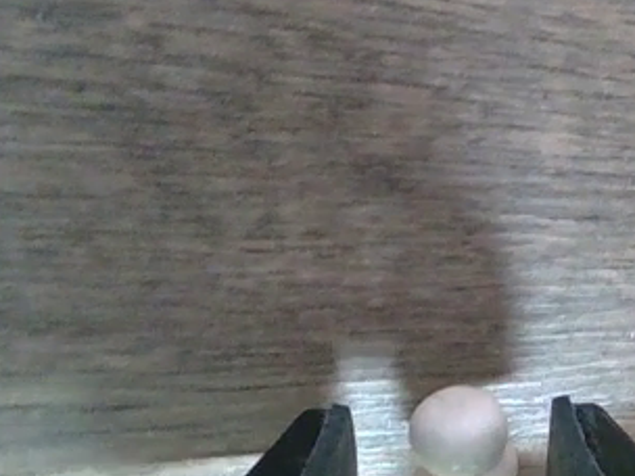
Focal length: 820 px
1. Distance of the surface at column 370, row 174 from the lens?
Looks like 94 mm.
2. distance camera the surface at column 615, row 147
I'd say 95 mm.
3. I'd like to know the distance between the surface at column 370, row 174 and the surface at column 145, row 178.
Around 24 mm.
